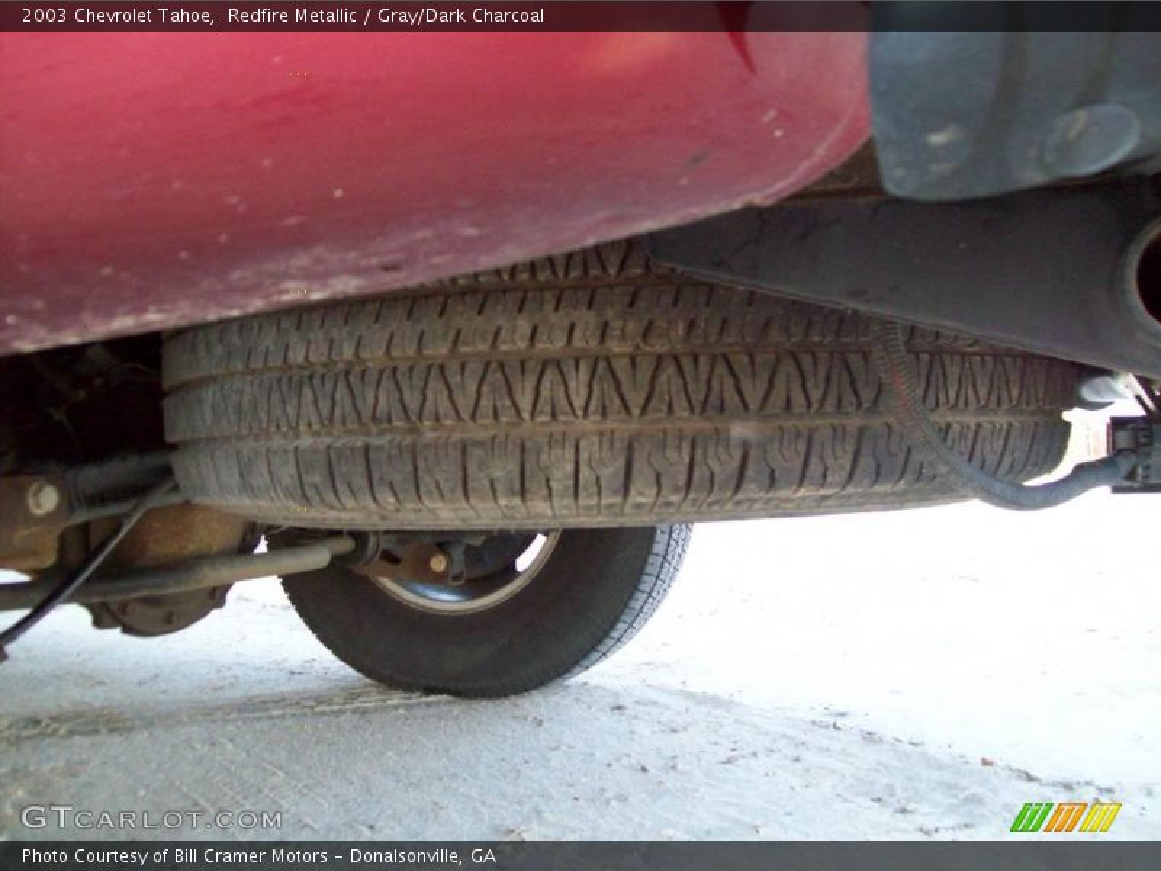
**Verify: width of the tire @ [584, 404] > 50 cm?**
no

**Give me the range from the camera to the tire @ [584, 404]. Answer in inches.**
51.1 in

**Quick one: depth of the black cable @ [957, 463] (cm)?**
130.7 cm

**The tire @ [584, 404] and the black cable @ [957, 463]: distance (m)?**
0.304 m

